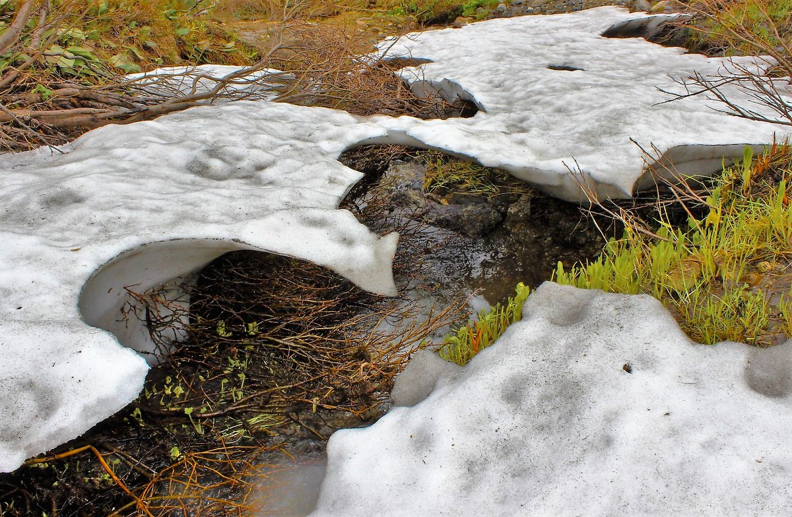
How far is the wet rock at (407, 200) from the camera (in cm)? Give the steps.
Endpoints: (392, 198), (427, 205)
True size ≈ 27.5 cm
Size in pixels = √((427 - 392)² + (205 - 198)²) = 36 px
Focal length ≈ 520 px
Distance = focal length × true size / size in pixels = 520 × 27.5 / 36 = 397.2 cm
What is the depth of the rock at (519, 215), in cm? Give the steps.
Endpoints: (525, 194), (512, 232)
True size ≈ 29.1 cm
Size in pixels = √((525 - 512)² + (232 - 194)²) = 40 px
Distance = focal length × true size / size in pixels = 520 × 29.1 / 40 = 378.3 cm
